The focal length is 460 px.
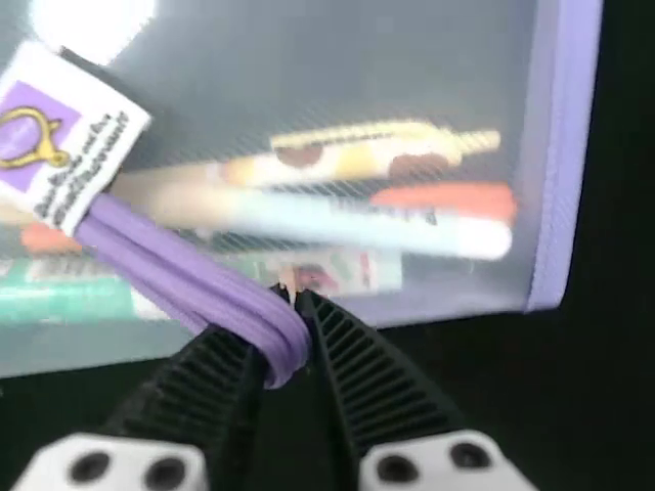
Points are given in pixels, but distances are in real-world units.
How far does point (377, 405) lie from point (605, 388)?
114 millimetres

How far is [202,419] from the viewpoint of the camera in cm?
8.8

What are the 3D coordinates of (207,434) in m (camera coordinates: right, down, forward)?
(-0.023, 0.034, 0.085)

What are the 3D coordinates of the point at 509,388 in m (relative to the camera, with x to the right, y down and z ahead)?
(0.061, 0.050, 0.163)

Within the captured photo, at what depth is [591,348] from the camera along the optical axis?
15.8cm

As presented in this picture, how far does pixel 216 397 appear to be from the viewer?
0.093 meters

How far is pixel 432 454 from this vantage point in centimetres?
7.8

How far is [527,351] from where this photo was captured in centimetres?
16.0

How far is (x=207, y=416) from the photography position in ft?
0.289

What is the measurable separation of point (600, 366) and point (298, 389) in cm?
10.4

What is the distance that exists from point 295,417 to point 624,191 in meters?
0.129

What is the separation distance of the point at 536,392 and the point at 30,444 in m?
0.178

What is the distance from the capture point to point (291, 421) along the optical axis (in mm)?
157

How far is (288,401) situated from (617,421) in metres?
0.120

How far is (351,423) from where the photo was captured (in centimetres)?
8.8

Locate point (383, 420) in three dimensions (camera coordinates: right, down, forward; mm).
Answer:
(9, 33, 88)

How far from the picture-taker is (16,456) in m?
0.161
